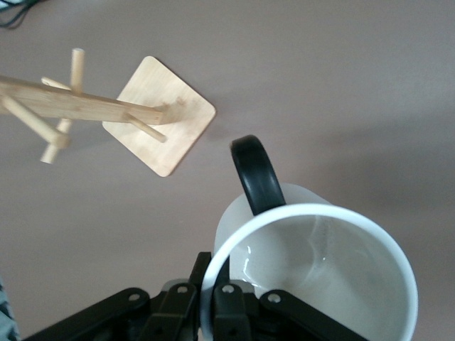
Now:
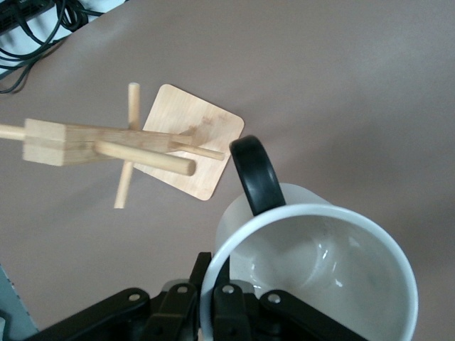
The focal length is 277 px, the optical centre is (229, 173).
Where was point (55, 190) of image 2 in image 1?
[31, 131]
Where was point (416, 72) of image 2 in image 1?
[394, 104]
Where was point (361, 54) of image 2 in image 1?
[345, 72]
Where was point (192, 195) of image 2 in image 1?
[152, 168]
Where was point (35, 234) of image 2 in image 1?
[5, 167]
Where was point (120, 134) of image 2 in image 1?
[44, 94]
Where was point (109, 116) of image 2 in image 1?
[92, 74]
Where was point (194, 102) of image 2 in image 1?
[173, 80]
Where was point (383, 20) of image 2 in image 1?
[376, 44]
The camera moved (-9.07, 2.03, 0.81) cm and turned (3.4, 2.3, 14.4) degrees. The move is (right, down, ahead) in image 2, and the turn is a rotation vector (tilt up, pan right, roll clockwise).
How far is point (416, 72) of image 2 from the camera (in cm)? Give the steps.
Same point in image 1: (394, 104)
Lens distortion: small
Without the rotation = (394, 104) rotated by (-3.4, -2.3, -14.4) degrees = (358, 86)
Shift in x = 358 - 416 = -58 px
Pixels from centre = 358 - 229 = 129 px
Depth = (focal length × move right - pixels from centre × move ahead) / shift = (277 × (-9.07) - 129 × 0.81) / (-58) = (-2512.39 - 104.49) / (-58) = -2616.88 / (-58) = 45.1 cm
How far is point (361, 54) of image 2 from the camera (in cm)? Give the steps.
Same point in image 1: (345, 72)
Lens distortion: small
Without the rotation = (345, 72) rotated by (-3.4, -2.3, -14.4) degrees = (304, 68)
Shift in x = 304 - 361 = -57 px
Pixels from centre = 304 - 229 = 75 px
Depth = (focal length × move right - pixels from centre × move ahead) / shift = (277 × (-9.07) - 75 × 0.81) / (-57) = (-2512.39 - 60.75) / (-57) = -2573.14 / (-57) = 45.1 cm
